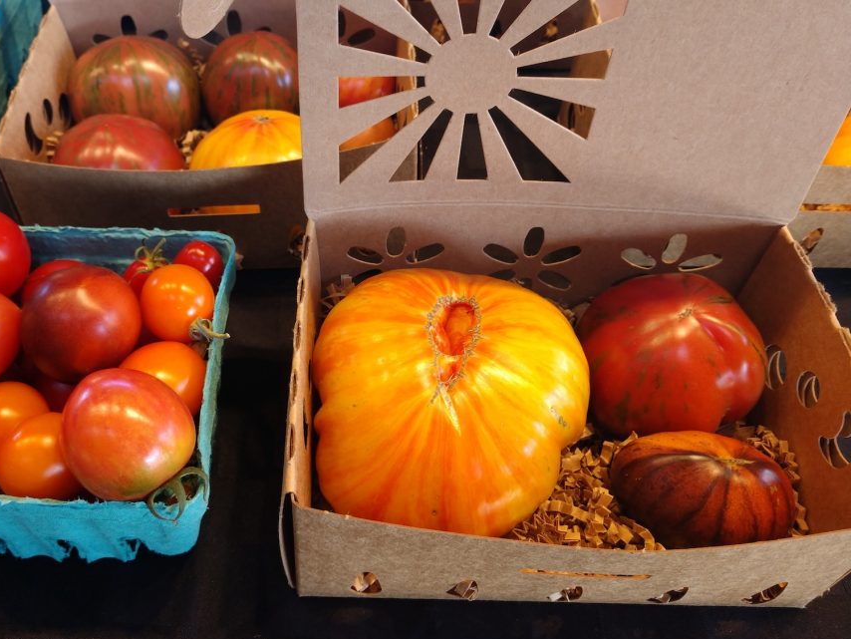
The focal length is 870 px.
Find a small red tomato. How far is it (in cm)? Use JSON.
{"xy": [126, 434], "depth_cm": 32.1}
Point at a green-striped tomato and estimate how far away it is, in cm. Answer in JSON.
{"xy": [136, 83], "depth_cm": 54.2}
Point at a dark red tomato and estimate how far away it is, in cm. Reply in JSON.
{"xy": [670, 356], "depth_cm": 36.9}
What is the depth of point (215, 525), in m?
0.396
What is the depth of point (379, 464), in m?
0.339
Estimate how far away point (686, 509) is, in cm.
33.6
